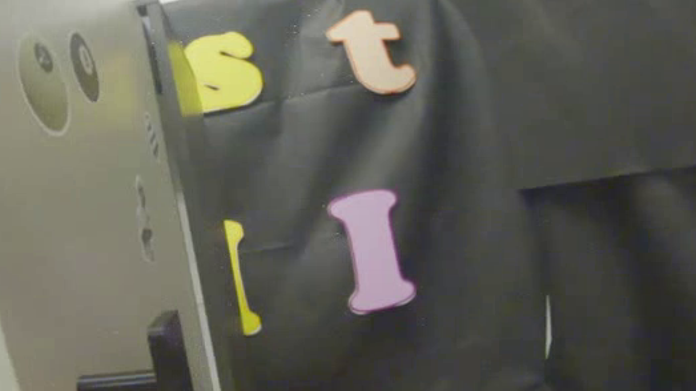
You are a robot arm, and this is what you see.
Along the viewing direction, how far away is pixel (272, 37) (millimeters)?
Pixel (272, 37) is at a depth of 1044 mm.

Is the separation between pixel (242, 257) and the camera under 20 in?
no

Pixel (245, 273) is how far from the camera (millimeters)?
In this image, the depth of pixel (245, 273) is roughly 966 mm.

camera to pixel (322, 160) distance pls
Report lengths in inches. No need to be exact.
In camera coordinates, pixel (322, 160) has a depth of 40 in.

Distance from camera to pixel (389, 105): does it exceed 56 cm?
yes

